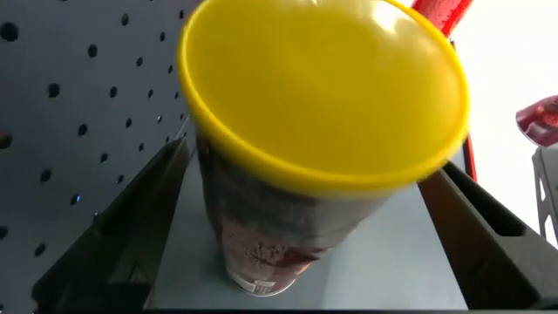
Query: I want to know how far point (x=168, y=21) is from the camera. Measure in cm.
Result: 19.8 cm.
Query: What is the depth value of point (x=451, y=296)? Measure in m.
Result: 0.245 m.
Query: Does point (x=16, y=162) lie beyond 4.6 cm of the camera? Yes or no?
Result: Yes.
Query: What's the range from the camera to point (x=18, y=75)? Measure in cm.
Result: 10.7 cm.
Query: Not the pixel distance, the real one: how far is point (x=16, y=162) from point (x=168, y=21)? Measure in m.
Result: 0.133 m.
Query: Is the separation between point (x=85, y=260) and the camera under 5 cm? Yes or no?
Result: No.
